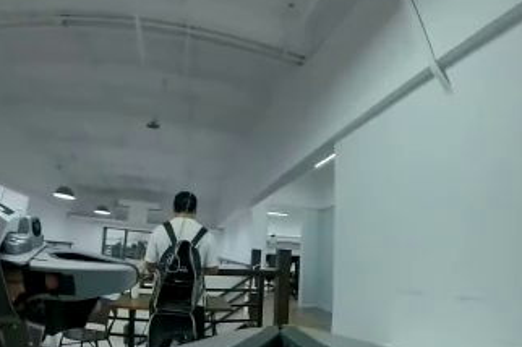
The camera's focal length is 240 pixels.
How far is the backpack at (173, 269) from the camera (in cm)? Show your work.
Real size ≈ 29.2 cm
Edges: (157, 267), (201, 273)
Size in pixels = √((201 − 157)² + (273 − 267)²) = 44 px
Distance from the camera = focal length × real size ÷ size in pixels = 240 × 29.2 ÷ 44 = 159.3 cm
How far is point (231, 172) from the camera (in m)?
5.899
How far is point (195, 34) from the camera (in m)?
2.276
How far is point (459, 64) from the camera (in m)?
0.953
